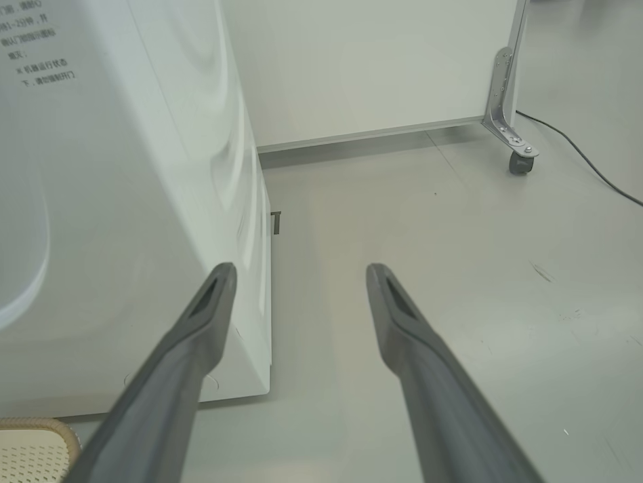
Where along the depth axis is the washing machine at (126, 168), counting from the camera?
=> 0.185 metres.
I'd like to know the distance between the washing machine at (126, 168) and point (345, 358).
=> 0.388 metres.
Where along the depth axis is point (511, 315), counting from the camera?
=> 0.516 metres.
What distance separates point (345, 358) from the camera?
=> 0.477 metres.
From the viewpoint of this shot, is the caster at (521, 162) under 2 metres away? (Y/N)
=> Y.
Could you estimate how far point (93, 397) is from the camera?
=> 0.369 metres.
